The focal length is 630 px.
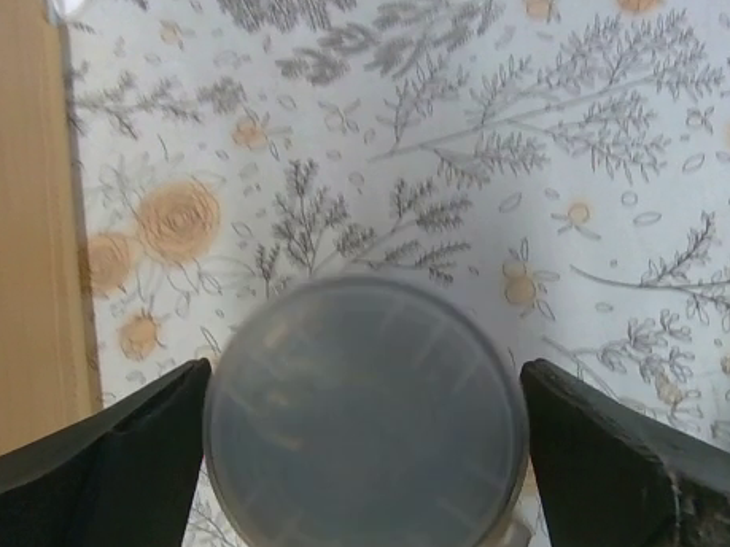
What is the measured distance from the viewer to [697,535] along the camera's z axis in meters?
0.070

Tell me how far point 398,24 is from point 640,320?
0.171 metres

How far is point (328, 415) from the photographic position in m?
0.127

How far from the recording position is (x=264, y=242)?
28.2cm

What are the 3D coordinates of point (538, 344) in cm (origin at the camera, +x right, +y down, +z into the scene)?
(7.3, 3.0, 26.2)

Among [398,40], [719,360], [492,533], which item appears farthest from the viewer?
[398,40]

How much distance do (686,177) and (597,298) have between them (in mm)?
65

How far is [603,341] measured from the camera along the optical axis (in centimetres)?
25.9

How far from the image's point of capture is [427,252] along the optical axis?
0.896 feet

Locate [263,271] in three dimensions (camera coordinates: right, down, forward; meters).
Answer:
(-0.046, -0.001, 0.280)

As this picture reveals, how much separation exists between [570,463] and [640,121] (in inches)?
8.11

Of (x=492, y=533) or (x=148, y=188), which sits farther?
(x=148, y=188)

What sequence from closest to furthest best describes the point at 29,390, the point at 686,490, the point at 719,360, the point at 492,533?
1. the point at 686,490
2. the point at 492,533
3. the point at 29,390
4. the point at 719,360

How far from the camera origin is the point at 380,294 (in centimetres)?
12.8

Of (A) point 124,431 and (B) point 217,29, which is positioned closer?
(A) point 124,431

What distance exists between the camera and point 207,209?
287 millimetres

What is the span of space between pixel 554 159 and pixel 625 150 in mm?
31

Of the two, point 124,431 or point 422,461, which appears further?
point 422,461

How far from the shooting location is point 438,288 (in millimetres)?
270

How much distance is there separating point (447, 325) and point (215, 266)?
0.585ft

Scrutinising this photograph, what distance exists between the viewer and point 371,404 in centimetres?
12.6

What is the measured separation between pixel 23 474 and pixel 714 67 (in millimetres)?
300

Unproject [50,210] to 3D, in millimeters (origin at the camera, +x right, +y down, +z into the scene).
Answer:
(-134, -27, 266)
